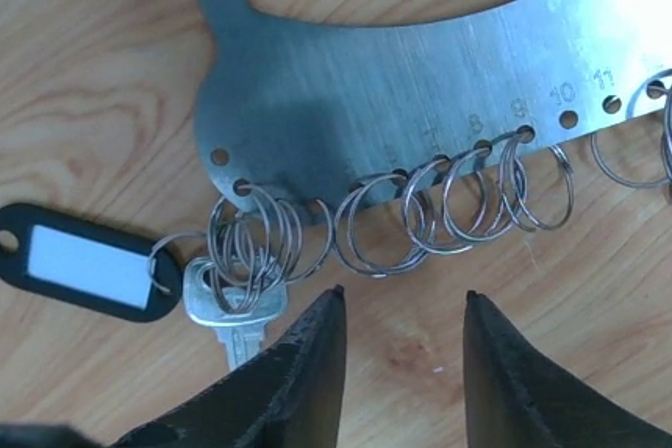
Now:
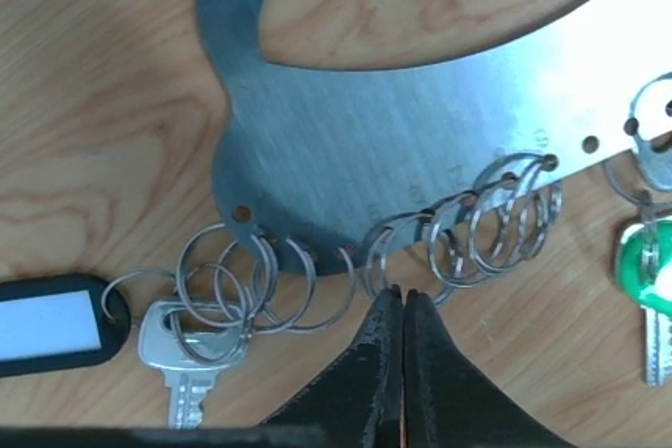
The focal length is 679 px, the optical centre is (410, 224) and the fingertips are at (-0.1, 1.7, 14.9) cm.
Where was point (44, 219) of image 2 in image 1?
[98, 116]
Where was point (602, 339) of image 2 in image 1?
[652, 267]
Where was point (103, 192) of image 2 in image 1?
[153, 90]
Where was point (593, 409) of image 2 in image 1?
[641, 344]
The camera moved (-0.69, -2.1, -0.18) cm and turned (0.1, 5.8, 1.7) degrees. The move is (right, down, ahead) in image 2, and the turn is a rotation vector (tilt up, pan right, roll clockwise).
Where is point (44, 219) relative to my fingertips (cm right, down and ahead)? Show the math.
Match in image 1: (98, 116)
Lens distortion: small
With the camera's turn undone = (98, 116) rotated by (-0.1, -5.8, -1.7) degrees = (7, 122)
Shift in y = 122 − 219 = -97 px
Pixels from centre = 122 − 224 = -102 px
Depth = (focal length × move down − pixels from centre × move ahead) / shift = (679 × (-2.1) − (-102) × (-0.18)) / (-97) = (-1425.9 − 18.36) / (-97) = -1444.26 / (-97) = 14.9 cm
Right of the camera = (x − centre x) × depth / focal length = (44 − 410) × 14.9 / 679 = -8.0 cm
Down from the camera = (y − centre y) × depth / focal length = (219 − 224) × 14.9 / 679 = -0.1 cm
From the fingertips = (right, down, depth) − fingertips = (-8.0, -0.1, 14.9) − (-0.1, 1.7, 14.9) = (-7.9, -1.8, 0.0) cm
If I closed now, would that point be between the fingertips? no
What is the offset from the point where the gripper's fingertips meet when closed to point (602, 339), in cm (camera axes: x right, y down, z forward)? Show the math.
Match in image 1: (652, 267)
Lens distortion: small
With the camera's turn undone = (652, 267) rotated by (-0.1, -5.8, -1.7) degrees = (578, 261)
Shift in y = 261 − 339 = -78 px
Pixels from centre = 261 − 224 = 37 px
Depth = (focal length × move down − pixels from centre × move ahead) / shift = (679 × (-2.1) − 37 × (-0.18)) / (-78) = (-1425.9 − (-6.66)) / (-78) = -1419.24 / (-78) = 18.2 cm
Right of the camera = (x − centre x) × depth / focal length = (602 − 410) × 18.2 / 679 = 5.1 cm
Down from the camera = (y − centre y) × depth / focal length = (339 − 224) × 18.2 / 679 = 3.1 cm
From the fingertips = (right, down, depth) − fingertips = (5.1, 3.1, 18.2) − (-0.1, 1.7, 14.9) = (5.2, 1.4, 3.3) cm
If I closed now, would that point be between the fingertips? no
